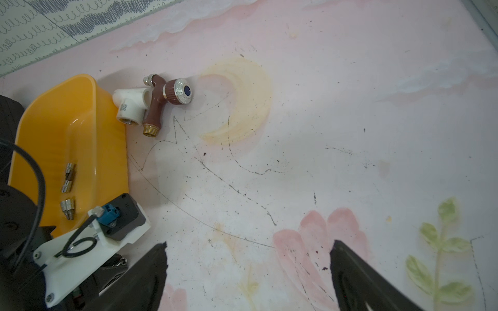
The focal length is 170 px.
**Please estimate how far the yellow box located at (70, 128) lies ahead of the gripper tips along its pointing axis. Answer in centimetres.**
Close to 26.8 centimetres.

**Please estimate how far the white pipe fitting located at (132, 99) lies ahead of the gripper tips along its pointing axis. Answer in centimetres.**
Close to 23.4 centimetres.

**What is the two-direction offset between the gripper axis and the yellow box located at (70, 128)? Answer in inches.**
The in-plane displacement from the gripper axis to the yellow box located at (70, 128) amounts to 14.1 inches to the left and 1.2 inches down.

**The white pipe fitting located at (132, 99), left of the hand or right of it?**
For the white pipe fitting located at (132, 99), it's left.

